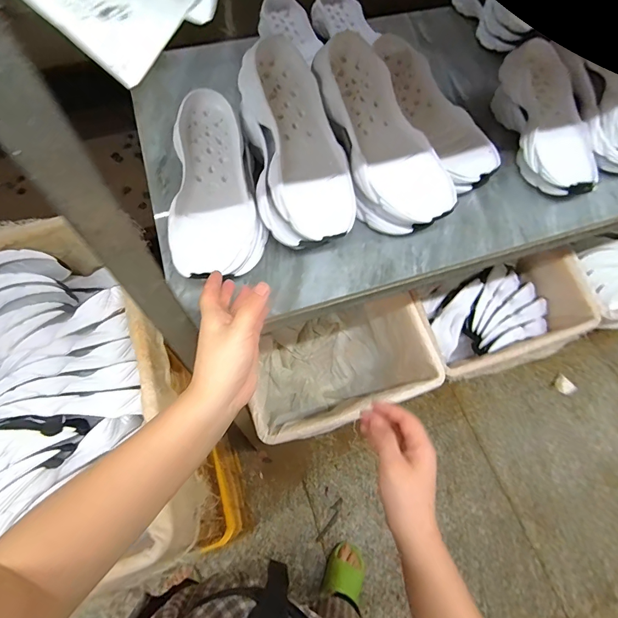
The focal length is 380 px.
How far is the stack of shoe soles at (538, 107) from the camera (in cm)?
59.8
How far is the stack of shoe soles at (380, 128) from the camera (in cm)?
52.2
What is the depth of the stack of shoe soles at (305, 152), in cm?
51.1
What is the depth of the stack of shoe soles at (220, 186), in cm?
50.8
